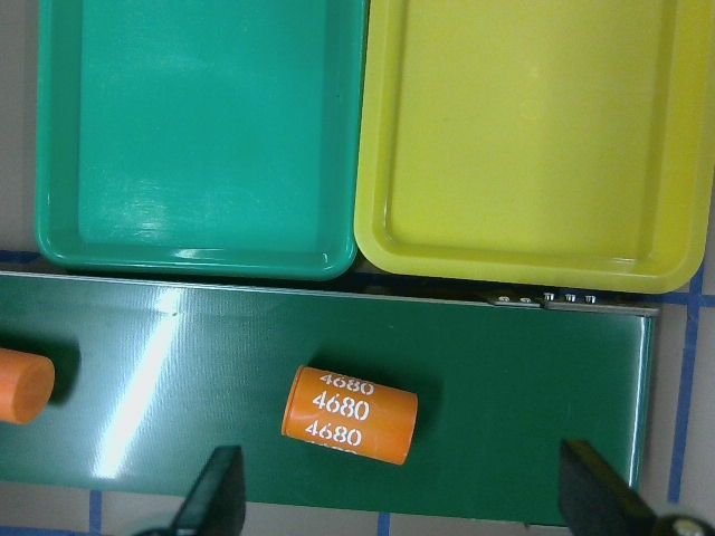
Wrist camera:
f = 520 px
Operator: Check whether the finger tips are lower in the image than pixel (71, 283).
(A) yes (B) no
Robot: A
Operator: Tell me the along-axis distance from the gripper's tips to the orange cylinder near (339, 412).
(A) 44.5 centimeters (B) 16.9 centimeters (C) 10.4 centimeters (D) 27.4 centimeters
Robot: B
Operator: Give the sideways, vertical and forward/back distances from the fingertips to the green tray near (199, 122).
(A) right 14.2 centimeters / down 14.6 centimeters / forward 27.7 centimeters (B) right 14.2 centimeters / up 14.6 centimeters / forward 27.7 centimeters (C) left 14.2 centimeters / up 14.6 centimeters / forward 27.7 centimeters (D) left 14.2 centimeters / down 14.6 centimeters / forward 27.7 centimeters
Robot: C
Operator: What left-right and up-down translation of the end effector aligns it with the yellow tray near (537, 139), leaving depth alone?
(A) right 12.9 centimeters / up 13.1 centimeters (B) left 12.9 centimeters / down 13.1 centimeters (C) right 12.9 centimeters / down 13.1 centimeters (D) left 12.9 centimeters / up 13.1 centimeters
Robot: A
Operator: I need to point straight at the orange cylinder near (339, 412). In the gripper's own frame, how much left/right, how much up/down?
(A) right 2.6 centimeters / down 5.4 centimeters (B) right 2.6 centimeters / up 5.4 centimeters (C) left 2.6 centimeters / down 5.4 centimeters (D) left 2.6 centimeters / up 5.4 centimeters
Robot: C
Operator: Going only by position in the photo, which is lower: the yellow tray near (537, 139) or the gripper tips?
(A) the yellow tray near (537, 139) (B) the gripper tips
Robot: B
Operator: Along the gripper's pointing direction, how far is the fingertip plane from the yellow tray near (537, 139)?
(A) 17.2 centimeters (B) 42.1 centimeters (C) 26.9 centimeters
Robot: C
